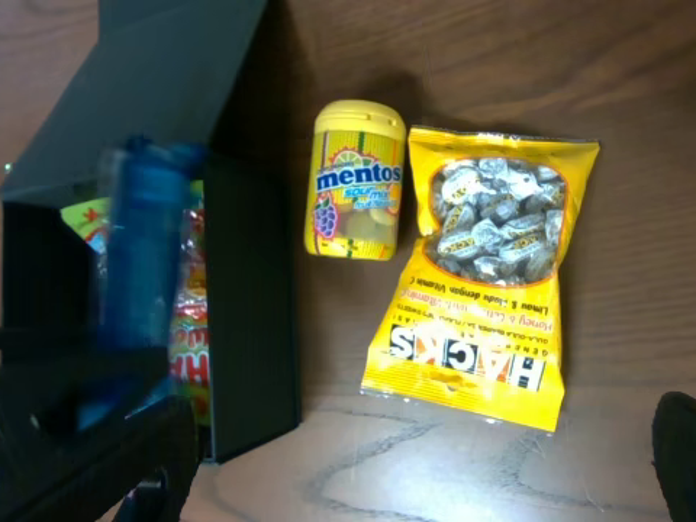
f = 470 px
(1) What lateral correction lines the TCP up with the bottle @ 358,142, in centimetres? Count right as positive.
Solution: -3.5
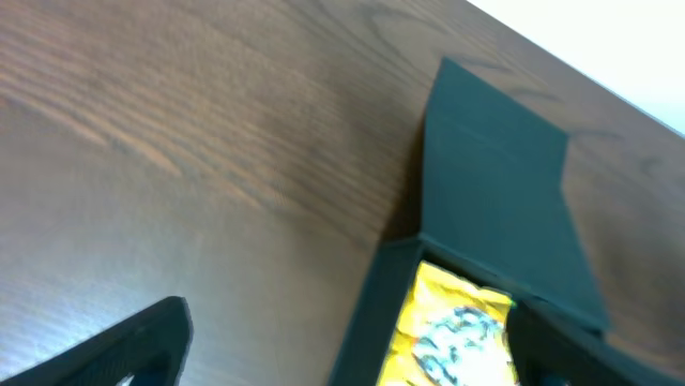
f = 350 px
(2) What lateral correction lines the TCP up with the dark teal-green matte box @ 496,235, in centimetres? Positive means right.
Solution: 13.3
